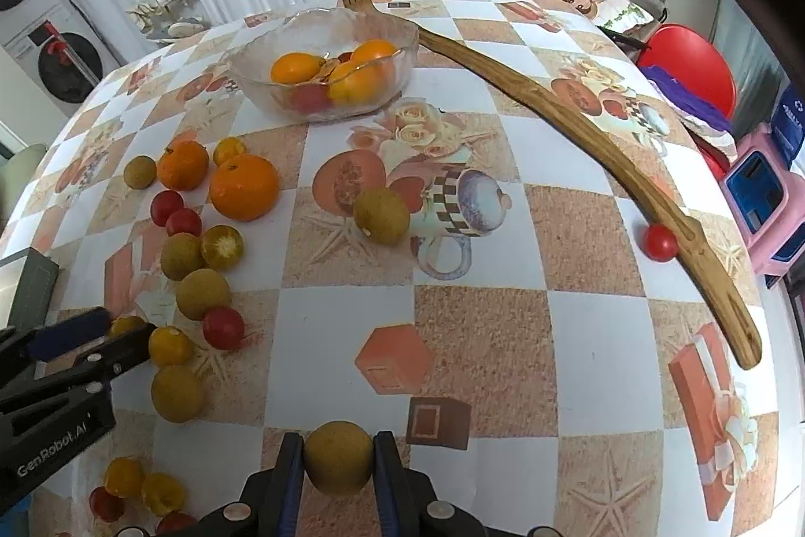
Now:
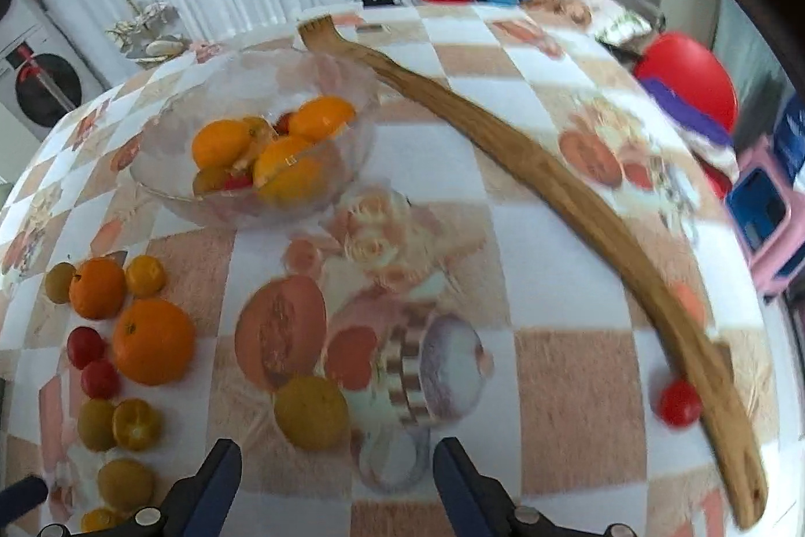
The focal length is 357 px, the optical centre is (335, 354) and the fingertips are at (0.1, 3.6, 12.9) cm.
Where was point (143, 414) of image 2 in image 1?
[233, 233]
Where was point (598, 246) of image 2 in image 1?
[582, 142]
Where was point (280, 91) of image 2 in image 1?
[335, 40]
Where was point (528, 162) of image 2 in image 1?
[526, 90]
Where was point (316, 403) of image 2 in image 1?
[389, 197]
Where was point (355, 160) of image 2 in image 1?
[400, 83]
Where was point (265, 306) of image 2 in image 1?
[336, 168]
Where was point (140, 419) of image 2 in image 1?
[231, 235]
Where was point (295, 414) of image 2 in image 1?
[373, 205]
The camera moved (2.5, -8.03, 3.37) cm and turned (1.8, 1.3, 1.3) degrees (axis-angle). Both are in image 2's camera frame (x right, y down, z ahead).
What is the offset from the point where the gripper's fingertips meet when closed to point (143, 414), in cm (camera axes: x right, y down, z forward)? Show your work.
Match in image 1: (233, 233)
Lens distortion: too large to triangulate
Estimated depth ≈ 13.5 cm
Right of the camera ≈ -8.2 cm
Down from the camera ≈ 2.5 cm
From the fingertips = (right, down, depth) − fingertips = (-8.2, 2.5, 13.5) − (0.1, 3.6, 12.9) = (-8.3, -1.1, 0.6) cm
Would closing now pinch that exact spot? no
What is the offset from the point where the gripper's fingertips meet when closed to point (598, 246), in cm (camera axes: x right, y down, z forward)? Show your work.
Match in image 1: (582, 142)
Lens distortion: too large to triangulate
Estimated depth ≈ 12.3 cm
Right of the camera ≈ 11.9 cm
Down from the camera ≈ -4.9 cm
From the fingertips = (right, down, depth) − fingertips = (11.9, -4.9, 12.3) − (0.1, 3.6, 12.9) = (11.8, -8.5, -0.6) cm
Would closing now pinch that exact spot? no
